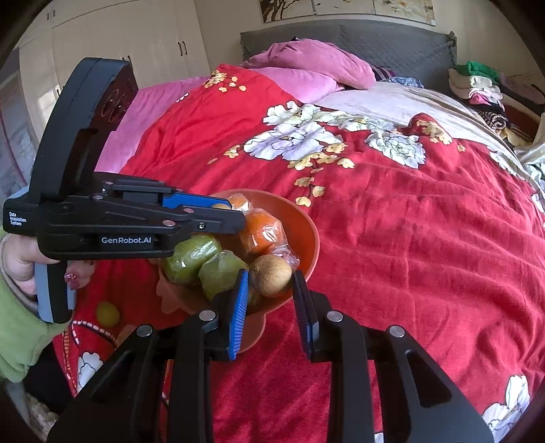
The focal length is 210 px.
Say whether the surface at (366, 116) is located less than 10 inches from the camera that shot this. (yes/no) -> no
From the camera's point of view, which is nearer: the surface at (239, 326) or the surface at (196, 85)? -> the surface at (239, 326)
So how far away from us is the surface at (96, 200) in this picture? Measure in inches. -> approx. 3.3 inches
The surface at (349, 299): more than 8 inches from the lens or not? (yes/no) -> no
